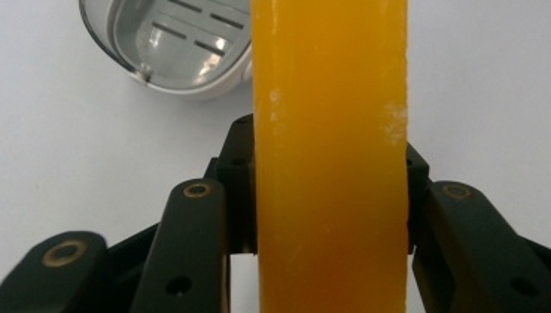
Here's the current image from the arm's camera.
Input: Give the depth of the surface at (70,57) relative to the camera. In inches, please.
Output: I'd estimate 8.2 inches.
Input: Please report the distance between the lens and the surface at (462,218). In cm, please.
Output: About 6.6 centimeters.
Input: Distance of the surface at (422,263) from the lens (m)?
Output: Depth: 0.078 meters.
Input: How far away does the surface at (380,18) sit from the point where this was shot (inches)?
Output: Estimated at 2.7 inches.
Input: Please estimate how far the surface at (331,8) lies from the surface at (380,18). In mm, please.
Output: Just about 11 millimeters.
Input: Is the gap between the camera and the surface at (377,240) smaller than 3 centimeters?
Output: No
